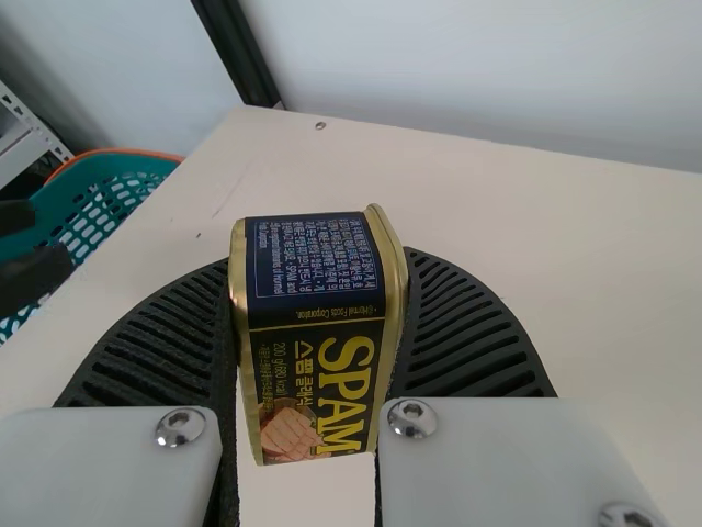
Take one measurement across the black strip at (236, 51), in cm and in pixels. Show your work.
Real span ~ 5.2 cm
Edges: (222, 59), (255, 42)
Span in the image = sqrt((255 - 222)**2 + (59 - 42)**2) = 37 px
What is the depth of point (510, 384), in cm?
7.9
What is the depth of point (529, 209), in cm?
40.3
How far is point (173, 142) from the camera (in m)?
0.948
